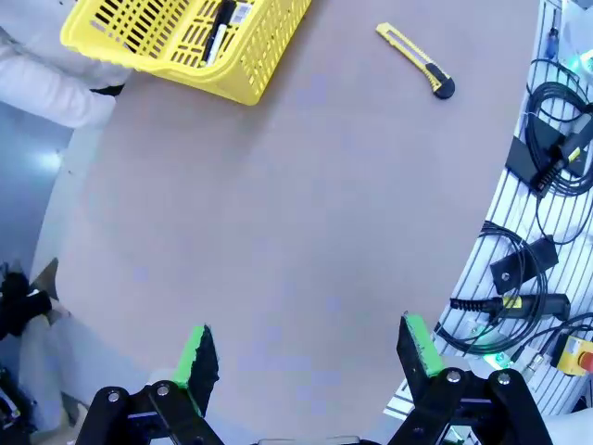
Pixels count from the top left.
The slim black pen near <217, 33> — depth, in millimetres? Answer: 443
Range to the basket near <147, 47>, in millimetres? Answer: 423
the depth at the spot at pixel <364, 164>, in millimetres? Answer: 430
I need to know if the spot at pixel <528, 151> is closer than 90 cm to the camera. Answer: Yes
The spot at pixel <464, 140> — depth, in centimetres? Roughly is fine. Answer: 41
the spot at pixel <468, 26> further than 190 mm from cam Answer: Yes
